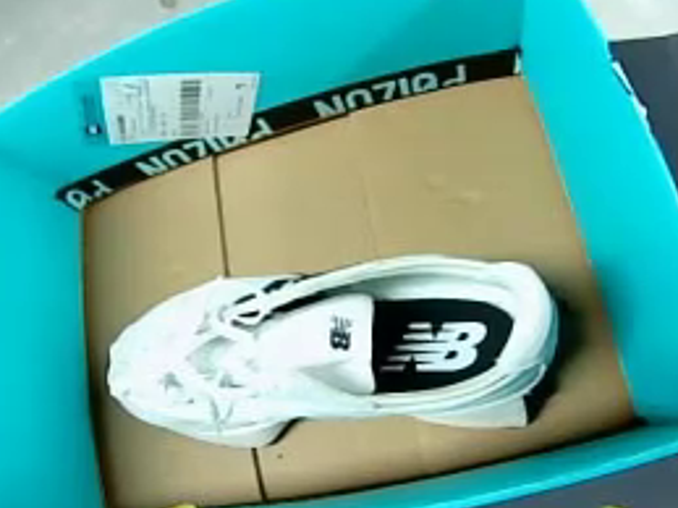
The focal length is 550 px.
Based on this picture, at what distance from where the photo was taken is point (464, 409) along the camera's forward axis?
275mm

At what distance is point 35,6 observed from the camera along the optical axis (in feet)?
6.760

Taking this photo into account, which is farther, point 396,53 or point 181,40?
point 396,53

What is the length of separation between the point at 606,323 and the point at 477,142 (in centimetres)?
15.7

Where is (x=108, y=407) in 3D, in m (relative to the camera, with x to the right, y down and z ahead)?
(-0.185, 0.115, 0.396)

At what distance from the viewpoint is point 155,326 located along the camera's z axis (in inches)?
13.40

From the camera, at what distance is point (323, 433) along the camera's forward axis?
35.0 cm

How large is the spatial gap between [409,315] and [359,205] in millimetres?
110

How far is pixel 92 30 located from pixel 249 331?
6.515ft

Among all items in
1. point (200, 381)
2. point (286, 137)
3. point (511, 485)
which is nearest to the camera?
point (511, 485)

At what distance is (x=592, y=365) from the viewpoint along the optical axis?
0.316 m

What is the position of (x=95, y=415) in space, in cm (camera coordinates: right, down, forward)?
(-19.8, 12.2, 39.7)

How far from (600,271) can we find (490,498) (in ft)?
0.658

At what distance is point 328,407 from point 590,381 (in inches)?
6.66

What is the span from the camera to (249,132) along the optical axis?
1.373 feet

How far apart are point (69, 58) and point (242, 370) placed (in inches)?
77.70

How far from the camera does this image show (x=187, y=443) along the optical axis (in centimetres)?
37.1

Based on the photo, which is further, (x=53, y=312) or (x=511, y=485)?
(x=53, y=312)

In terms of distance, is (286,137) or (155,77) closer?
(155,77)

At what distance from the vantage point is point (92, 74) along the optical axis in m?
0.321

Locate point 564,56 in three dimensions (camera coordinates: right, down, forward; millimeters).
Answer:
(125, -117, 283)

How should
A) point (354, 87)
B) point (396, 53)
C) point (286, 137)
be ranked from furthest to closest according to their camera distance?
point (286, 137) → point (354, 87) → point (396, 53)

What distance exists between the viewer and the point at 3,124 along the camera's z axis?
0.336 metres
